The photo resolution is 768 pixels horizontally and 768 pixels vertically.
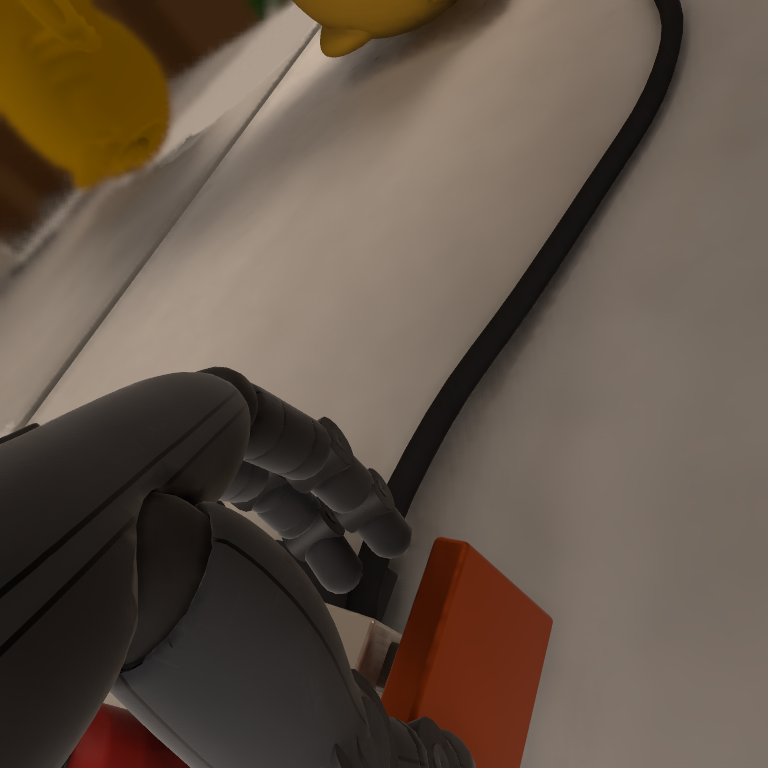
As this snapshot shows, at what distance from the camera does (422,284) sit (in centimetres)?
45.3

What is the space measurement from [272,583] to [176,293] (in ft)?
2.351

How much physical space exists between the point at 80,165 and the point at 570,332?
0.793 metres

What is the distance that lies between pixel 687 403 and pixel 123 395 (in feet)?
0.845

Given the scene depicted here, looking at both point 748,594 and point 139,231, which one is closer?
point 748,594

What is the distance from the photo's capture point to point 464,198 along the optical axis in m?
0.493

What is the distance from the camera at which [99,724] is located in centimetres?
26.3

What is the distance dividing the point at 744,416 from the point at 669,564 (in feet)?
0.249

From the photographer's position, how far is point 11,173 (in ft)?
2.522

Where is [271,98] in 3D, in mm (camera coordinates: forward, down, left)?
(1064, -525, 207)

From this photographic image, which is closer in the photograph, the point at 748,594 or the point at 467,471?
the point at 748,594

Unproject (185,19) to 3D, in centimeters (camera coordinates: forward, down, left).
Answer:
(96.9, -61.0, 33.2)

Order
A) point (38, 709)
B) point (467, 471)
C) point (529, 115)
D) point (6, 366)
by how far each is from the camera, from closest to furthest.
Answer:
1. point (38, 709)
2. point (467, 471)
3. point (529, 115)
4. point (6, 366)

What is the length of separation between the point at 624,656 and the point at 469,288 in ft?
0.856

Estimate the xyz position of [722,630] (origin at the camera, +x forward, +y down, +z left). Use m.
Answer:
(0.216, 0.092, -0.126)

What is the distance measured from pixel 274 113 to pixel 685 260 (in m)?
0.852

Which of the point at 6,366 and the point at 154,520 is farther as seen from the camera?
the point at 6,366

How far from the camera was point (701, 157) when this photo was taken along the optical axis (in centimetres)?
36.6

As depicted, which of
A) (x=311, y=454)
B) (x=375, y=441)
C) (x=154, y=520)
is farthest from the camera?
(x=375, y=441)

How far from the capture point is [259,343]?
543 mm

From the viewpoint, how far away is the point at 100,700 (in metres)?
0.066

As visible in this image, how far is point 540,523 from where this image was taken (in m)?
0.281

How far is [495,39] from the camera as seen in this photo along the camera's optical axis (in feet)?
2.150
